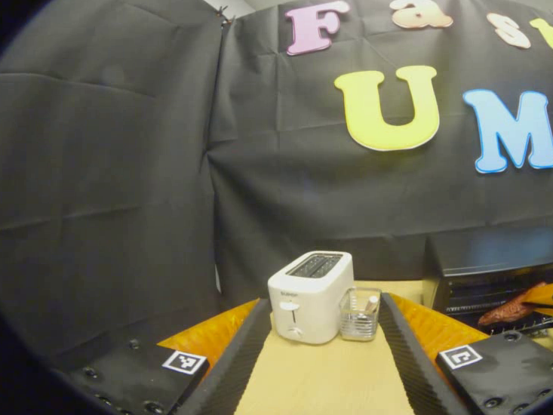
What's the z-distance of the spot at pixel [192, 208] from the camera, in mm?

It's about 778mm away.

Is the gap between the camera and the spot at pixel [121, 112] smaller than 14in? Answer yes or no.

no

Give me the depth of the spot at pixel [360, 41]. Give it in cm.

The camera is 70.4cm from the spot at pixel [360, 41].

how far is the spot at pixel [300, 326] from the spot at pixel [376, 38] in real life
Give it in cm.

My estimate is 112.3cm.

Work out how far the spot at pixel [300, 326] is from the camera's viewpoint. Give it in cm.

It's roughly 44.8cm from the lens.

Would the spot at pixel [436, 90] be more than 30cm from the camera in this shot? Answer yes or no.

yes

